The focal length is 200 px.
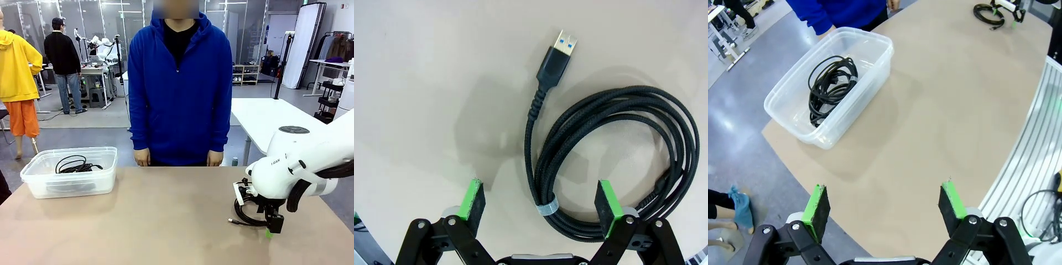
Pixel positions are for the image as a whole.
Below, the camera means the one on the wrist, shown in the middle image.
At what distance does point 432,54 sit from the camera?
111 mm

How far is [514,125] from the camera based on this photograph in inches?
5.19

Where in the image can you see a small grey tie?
[546, 208]

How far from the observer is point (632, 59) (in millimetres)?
117

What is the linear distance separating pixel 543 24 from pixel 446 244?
13.9 centimetres

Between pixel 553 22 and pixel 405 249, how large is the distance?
0.146 m

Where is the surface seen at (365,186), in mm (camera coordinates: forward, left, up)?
(148, 169, -51)

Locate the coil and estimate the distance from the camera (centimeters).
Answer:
[614, 155], 14.5 centimeters

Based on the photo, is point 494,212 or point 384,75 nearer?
point 384,75

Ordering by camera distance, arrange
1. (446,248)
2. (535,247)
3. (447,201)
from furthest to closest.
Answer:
1. (535,247)
2. (447,201)
3. (446,248)

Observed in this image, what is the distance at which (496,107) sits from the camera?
126mm

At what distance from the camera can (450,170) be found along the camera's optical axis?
0.143 m

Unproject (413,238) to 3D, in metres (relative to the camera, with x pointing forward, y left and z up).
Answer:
(0.076, 0.057, -0.049)

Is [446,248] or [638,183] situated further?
[638,183]

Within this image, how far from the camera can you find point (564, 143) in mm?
128

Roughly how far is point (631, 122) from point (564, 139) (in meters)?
0.053

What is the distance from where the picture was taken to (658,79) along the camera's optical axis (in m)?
0.123

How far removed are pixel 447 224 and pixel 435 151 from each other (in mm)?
65

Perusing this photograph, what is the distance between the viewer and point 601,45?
0.373 feet
